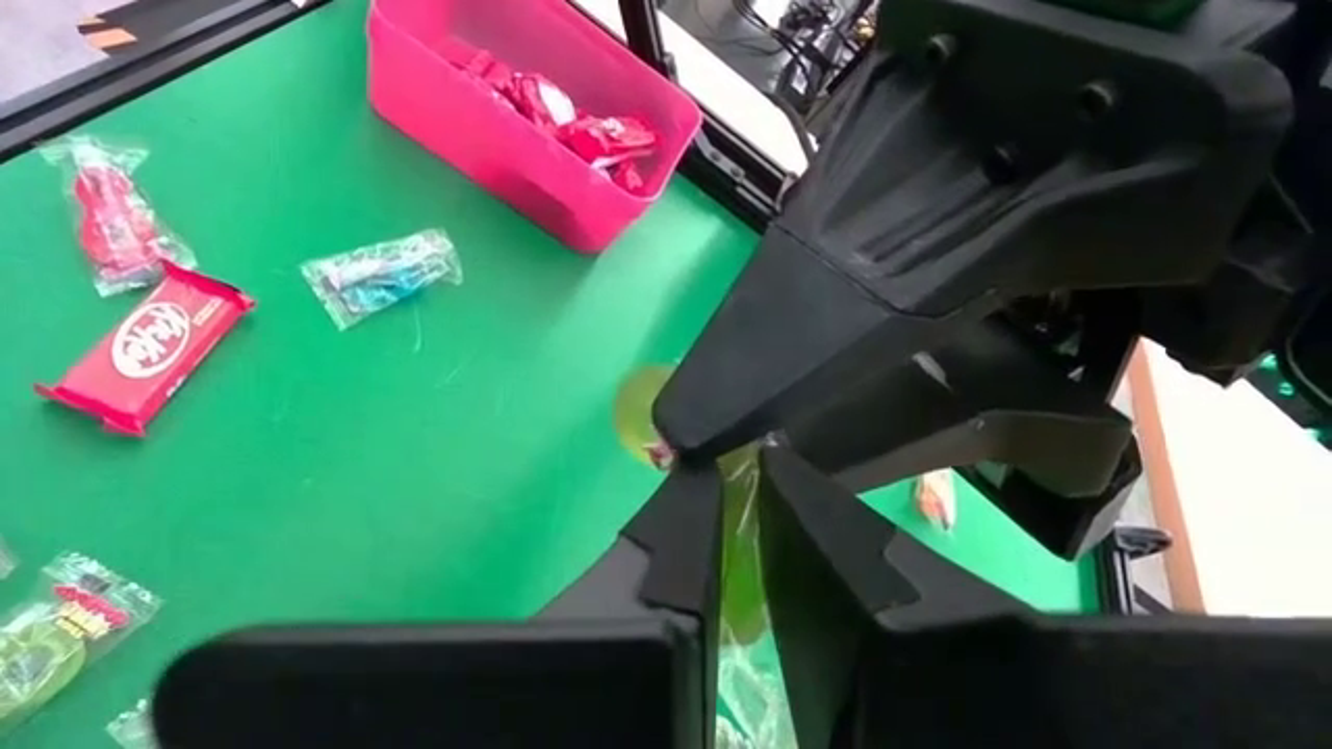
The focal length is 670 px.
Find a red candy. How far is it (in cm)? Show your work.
Position in the image: (121, 381)
Edges: (89, 410), (203, 275)
Size in the image = √((203 − 89)² + (410 − 275)²) = 177 px
Real size ≈ 7.1 cm
Depth = focal length × real size / size in the image = 670 × 7.1 / 177 = 26.9 cm
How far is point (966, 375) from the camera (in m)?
0.13
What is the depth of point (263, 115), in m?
0.36
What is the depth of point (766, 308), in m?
0.10
